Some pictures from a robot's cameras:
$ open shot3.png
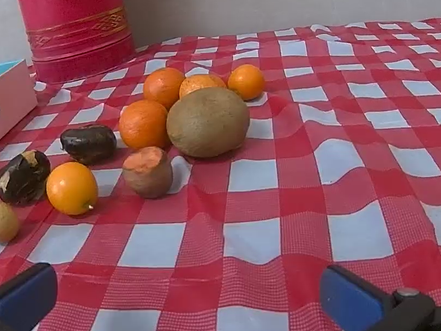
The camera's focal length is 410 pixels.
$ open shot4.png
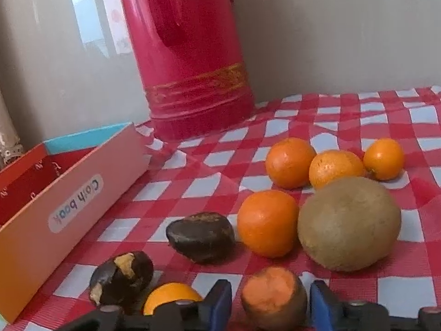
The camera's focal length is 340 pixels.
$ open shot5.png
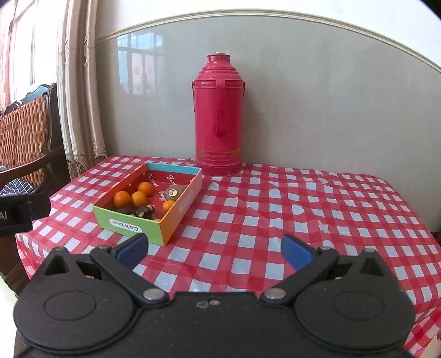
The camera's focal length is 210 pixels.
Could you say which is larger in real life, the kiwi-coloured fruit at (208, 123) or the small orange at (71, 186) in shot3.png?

kiwi-coloured fruit

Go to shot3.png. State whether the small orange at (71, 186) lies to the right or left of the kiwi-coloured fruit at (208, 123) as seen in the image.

left

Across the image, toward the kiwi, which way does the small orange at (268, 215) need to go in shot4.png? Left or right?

right

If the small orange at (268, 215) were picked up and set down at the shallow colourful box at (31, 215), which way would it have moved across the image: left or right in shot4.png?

left

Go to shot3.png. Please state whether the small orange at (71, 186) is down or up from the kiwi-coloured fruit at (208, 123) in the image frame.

down

